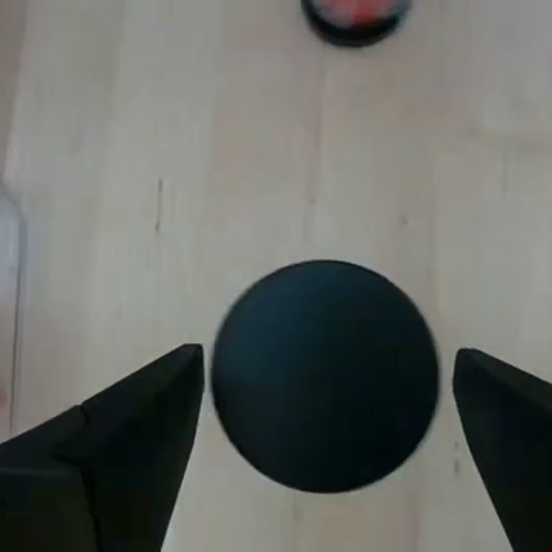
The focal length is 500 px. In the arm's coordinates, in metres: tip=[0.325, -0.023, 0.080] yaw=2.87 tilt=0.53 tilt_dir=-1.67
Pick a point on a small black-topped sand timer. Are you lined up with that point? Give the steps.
Small black-topped sand timer: at (325, 374)
Going straight down, the gripper lands at: (326, 367)
Offset right in the picture ≈ 0.000 m
Offset up in the picture ≈ -0.001 m
Picture right, in the arm's axes = (cos(yaw), sin(yaw)) = (cos(2.87), sin(2.87)) = (-0.963, 0.268)
Picture up, in the arm's axes = (-sin(yaw), cos(yaw)) = (-0.268, -0.963)
Move = offset right × picture right + offset up × picture up = 0.000 × (-0.963, 0.268) + (-0.001) × (-0.268, -0.963) = (0.000, 0.001) m
New position = tip + move = (0.325, -0.023) + (0.000, 0.001) = (0.325, -0.022) m
Length of the move = √(0.000² + 0.001²) = 0.001 m
Lined up (within 0.02 m)? 0.001 < 0.02, so yes
